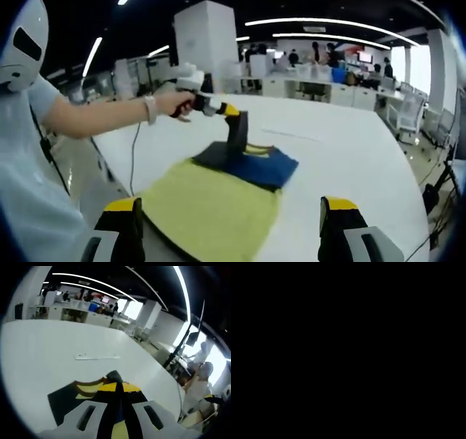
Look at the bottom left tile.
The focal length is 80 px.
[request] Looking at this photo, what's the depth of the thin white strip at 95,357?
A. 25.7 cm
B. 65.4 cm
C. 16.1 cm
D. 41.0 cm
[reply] D
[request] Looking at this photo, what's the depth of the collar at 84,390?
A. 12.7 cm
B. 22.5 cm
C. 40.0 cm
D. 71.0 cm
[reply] B
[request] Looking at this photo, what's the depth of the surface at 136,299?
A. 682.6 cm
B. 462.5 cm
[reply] B
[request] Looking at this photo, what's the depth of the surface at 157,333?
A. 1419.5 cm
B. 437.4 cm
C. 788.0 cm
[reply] B
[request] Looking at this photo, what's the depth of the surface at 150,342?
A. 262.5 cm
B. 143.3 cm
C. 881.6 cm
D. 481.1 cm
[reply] D
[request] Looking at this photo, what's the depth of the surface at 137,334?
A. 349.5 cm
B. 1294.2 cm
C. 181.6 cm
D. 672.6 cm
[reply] A
